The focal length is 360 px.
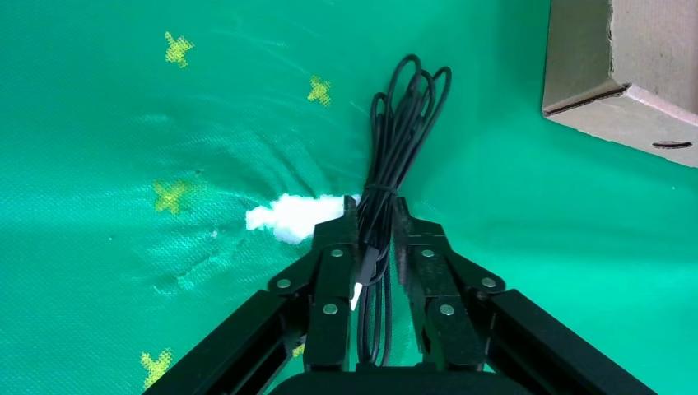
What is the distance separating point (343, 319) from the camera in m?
0.084

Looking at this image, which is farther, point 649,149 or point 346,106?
point 649,149

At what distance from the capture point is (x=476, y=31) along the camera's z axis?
8.21 inches

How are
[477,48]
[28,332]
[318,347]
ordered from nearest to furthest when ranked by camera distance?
1. [318,347]
2. [28,332]
3. [477,48]

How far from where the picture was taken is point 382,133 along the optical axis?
176 mm

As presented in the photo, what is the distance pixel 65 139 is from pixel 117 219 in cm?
3.7

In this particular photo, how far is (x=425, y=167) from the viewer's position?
191 mm

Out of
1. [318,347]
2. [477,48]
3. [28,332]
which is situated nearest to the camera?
[318,347]

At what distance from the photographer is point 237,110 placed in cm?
16.3

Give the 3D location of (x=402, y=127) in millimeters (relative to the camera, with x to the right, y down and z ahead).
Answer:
(24, -35, 169)

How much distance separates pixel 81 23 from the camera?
146 millimetres

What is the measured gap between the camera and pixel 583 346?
77 millimetres

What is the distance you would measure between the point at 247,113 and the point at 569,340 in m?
0.147

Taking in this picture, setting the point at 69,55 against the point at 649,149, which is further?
the point at 649,149

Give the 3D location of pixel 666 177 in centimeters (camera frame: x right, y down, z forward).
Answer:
(22.3, -1.7, 25.1)

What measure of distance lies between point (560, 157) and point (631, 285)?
10.0cm

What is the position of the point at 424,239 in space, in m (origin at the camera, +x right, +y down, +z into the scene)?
(0.024, 0.013, 0.120)

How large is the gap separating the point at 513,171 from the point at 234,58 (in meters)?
0.163

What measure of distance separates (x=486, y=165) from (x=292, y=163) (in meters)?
0.110

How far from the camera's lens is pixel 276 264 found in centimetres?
16.4

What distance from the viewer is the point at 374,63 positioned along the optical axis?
18.7 cm

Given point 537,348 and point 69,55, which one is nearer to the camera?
point 537,348

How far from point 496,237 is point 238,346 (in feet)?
0.540
